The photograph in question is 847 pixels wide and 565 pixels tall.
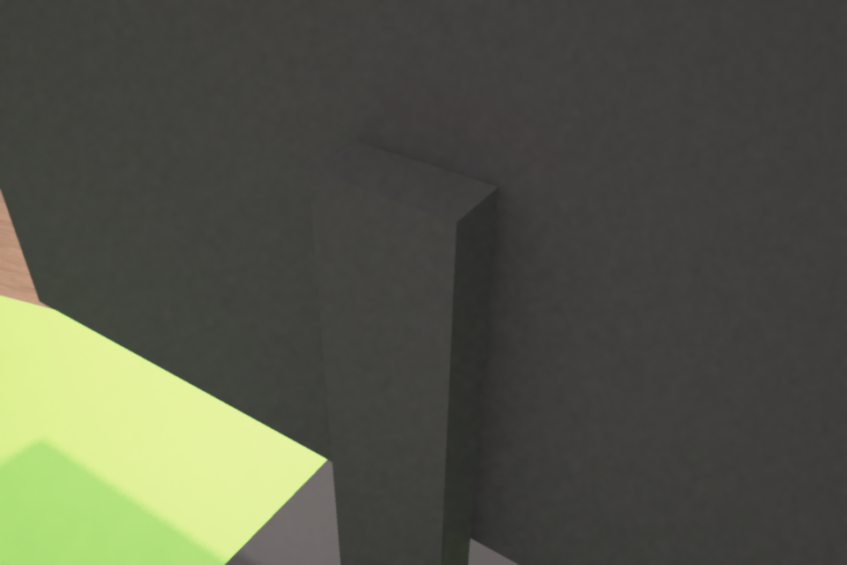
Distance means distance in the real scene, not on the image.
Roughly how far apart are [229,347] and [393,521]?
0.395ft

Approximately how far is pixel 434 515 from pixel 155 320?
0.19m

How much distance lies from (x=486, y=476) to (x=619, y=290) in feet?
0.39

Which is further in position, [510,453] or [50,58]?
[50,58]

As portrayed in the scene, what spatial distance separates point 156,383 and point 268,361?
23.7 cm

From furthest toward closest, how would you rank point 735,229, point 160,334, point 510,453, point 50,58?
point 160,334 > point 50,58 > point 510,453 > point 735,229

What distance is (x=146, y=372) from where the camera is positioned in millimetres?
580

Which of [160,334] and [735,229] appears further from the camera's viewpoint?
[160,334]

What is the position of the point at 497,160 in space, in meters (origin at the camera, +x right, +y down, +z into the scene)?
(0.022, -0.037, 0.240)

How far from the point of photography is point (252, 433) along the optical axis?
1.748 ft

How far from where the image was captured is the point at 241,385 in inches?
15.58

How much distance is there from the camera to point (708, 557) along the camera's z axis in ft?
0.90

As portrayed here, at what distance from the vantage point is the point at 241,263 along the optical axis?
343 millimetres

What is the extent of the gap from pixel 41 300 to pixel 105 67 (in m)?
0.21

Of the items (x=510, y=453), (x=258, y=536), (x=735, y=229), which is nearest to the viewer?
(x=735, y=229)

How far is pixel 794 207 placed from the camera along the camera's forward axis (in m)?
0.20

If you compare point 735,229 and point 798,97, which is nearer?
point 798,97

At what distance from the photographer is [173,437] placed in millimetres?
529

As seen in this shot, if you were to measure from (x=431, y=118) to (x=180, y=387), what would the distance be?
0.39 m

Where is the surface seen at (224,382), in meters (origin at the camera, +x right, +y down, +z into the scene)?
(-0.102, 0.052, 0.404)

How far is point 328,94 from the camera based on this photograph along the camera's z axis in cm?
26.5

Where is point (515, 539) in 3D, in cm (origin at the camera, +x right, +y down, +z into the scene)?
(3.9, 10.9, 33.2)

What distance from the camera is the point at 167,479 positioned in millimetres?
500
